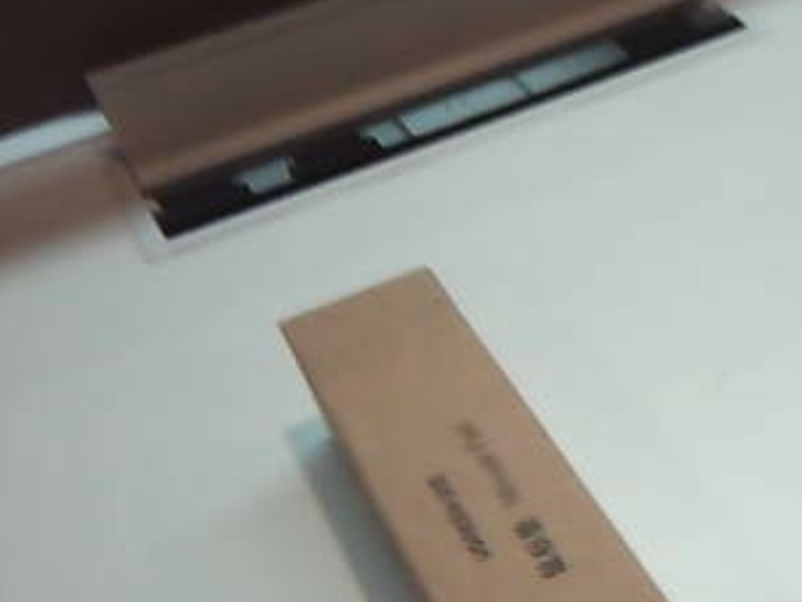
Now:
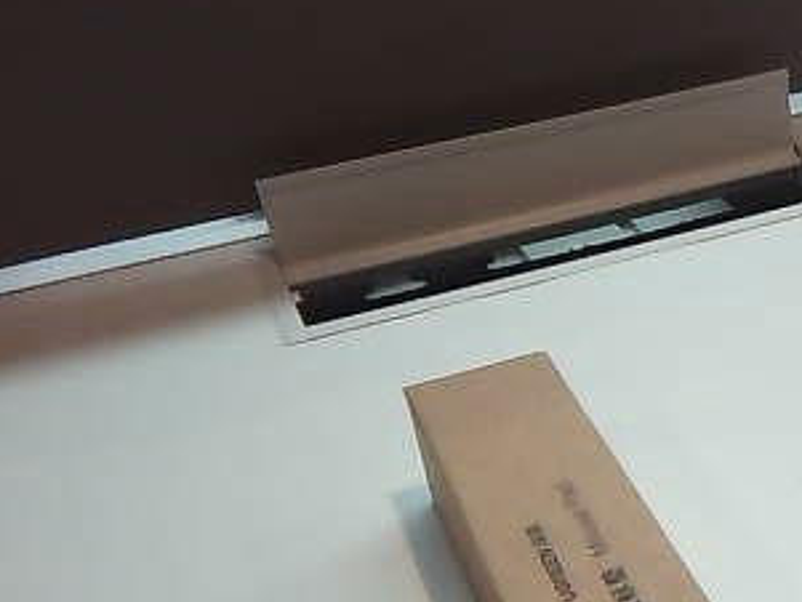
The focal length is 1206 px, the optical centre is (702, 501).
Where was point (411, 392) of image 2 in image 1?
[288, 328]
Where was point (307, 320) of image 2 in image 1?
[167, 231]
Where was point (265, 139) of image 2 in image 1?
[89, 26]
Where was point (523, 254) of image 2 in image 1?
[404, 127]
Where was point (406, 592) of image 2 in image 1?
[314, 541]
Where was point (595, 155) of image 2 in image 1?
[461, 10]
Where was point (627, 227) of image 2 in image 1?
[513, 85]
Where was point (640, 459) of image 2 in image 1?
[546, 367]
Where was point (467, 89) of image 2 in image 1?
out of view
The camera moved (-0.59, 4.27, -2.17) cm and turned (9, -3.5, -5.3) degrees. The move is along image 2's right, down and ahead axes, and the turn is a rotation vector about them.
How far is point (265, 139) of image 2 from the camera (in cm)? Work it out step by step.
Match in image 1: (89, 26)
Lens distortion: small
With the camera's turn undone = (89, 26) rotated by (-9, 3.5, 5.3) degrees = (240, 197)
Parallax in y = 197 - 139 = 58 px
Pixels from centre = 197 - 501 = -304 px
Depth = (focal length × move down - pixels from centre × move ahead) / parallax = (1206 × 4.27 - (-304) × (-2.17)) / 58 = (5149.62 - 659.68) / 58 = 4489.94 / 58 = 77.4 cm
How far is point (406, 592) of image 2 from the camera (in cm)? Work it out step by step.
Match in image 1: (314, 541)
Lens distortion: small
With the camera's turn undone = (314, 541) rotated by (-9, 3.5, 5.3) degrees = (378, 698)
Parallax in y = 698 - 592 = 106 px
Pixels from centre = 698 - 501 = 197 px
Depth = (focal length × move down - pixels from centre × move ahead) / parallax = (1206 × 4.27 - 197 × (-2.17)) / 106 = (5149.62 - (-427.49)) / 106 = 5577.11 / 106 = 52.6 cm
